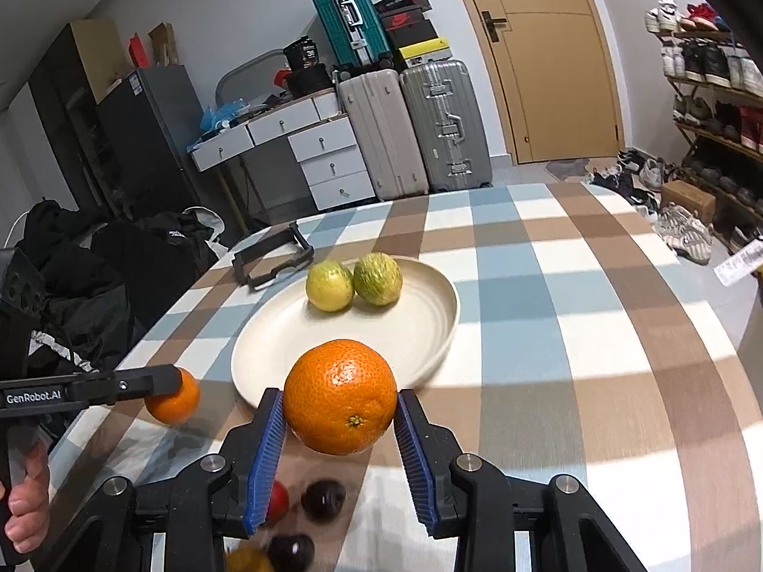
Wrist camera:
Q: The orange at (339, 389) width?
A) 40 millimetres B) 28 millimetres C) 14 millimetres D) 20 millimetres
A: A
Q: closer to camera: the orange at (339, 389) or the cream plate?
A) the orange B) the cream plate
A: A
